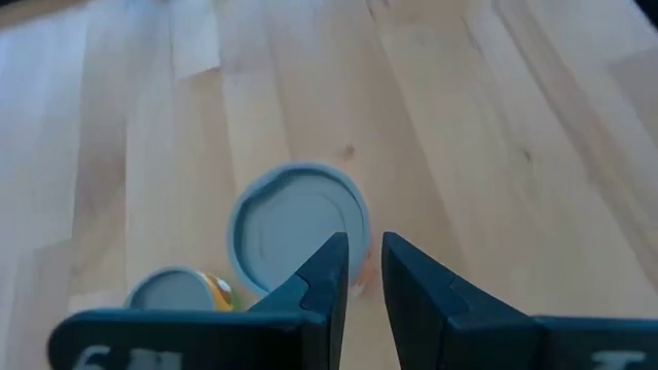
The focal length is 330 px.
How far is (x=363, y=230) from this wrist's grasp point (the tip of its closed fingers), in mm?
43

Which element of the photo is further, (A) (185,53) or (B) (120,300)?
(A) (185,53)

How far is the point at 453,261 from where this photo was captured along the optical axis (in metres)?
0.211

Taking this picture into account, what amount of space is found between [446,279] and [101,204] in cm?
29.7

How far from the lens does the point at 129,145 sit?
29.1 centimetres

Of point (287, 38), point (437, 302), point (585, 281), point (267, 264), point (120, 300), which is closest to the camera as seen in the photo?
point (437, 302)

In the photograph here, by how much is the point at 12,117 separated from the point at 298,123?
299mm

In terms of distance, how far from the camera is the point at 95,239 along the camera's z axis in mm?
264

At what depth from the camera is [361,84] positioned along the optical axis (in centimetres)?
26.9

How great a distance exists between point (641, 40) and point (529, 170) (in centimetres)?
13.3

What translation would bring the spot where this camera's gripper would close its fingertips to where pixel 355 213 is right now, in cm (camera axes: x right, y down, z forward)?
(0.1, -0.8, 4.6)

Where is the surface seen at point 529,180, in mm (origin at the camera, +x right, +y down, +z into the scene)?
(132, -6, 220)

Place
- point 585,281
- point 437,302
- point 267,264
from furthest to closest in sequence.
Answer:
point 585,281 → point 267,264 → point 437,302

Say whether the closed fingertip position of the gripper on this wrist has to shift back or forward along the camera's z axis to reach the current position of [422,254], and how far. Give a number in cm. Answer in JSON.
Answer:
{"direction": "back", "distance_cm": 2.3}

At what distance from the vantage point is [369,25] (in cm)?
28.9

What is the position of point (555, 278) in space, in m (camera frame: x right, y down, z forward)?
(0.134, 0.054, 0.197)

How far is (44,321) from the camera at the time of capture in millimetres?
248

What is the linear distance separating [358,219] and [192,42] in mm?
271

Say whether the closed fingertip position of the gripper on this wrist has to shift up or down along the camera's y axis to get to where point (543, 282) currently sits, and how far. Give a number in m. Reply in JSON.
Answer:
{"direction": "down", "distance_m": 0.037}

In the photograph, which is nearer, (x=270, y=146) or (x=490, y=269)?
(x=490, y=269)

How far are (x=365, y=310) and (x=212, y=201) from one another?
140mm

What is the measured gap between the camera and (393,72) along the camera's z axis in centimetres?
26.7

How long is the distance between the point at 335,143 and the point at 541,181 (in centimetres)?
14.3

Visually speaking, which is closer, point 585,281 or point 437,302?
point 437,302

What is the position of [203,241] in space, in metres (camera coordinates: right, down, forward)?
(-0.096, 0.039, 0.247)

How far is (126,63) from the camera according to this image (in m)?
0.327

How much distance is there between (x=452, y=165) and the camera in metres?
0.232
